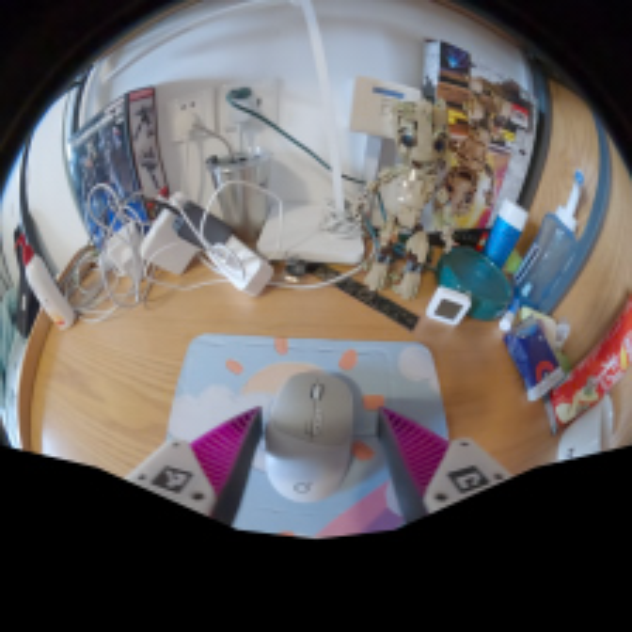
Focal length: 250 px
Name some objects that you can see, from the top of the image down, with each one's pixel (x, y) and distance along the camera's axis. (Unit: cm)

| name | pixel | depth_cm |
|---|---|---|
| robot model figure | [418, 125] | 18.7 |
| white glue bottle | [509, 224] | 26.4 |
| teal plastic cup | [466, 269] | 29.8 |
| white power strip | [255, 275] | 26.7 |
| black ruler | [354, 289] | 31.1 |
| small white square clock | [447, 306] | 26.4 |
| blue mouse pad | [221, 376] | 23.0 |
| gray computer mouse | [308, 430] | 15.4 |

